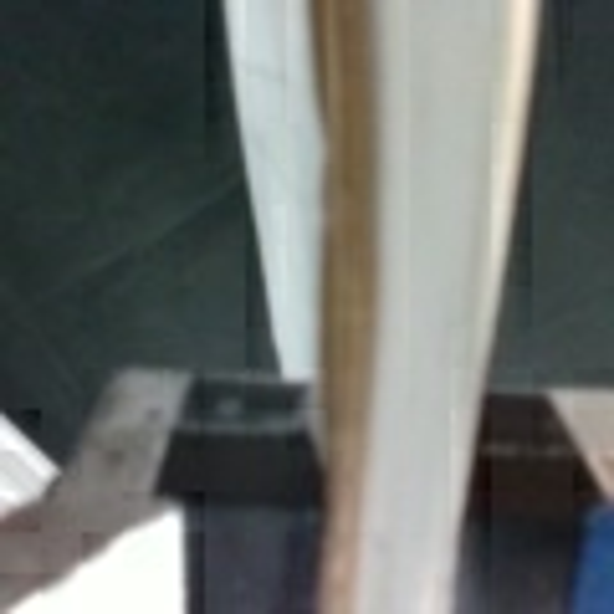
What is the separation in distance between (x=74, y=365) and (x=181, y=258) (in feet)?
0.54

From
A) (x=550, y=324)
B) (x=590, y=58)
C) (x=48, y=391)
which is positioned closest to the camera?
(x=590, y=58)

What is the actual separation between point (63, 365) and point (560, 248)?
0.41 m

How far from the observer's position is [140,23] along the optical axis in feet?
1.54

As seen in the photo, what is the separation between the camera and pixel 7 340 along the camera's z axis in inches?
25.80

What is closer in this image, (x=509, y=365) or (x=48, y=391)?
(x=509, y=365)

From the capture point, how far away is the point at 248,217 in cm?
53.0

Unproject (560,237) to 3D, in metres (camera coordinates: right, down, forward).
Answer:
(0.142, -0.058, 0.486)

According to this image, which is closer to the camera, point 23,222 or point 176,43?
point 176,43

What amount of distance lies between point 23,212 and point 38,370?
15.7cm

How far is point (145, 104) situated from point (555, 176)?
26.0cm

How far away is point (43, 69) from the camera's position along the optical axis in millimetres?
502

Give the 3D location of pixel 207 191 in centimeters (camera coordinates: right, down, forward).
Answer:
(-8.5, -9.5, 52.6)

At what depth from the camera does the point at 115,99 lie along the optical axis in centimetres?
50.2

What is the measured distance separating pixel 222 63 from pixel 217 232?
11.8 cm

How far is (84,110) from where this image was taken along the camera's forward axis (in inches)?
20.16

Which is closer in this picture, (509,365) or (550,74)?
(550,74)

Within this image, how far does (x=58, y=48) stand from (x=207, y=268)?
0.556 feet

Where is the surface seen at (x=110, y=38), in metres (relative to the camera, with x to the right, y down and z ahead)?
(-0.135, -0.179, 0.480)

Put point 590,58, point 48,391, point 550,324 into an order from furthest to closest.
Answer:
point 48,391 > point 550,324 > point 590,58

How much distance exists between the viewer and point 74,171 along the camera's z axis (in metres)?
0.54

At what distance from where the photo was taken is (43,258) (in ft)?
1.95

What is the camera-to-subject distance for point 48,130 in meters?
0.53
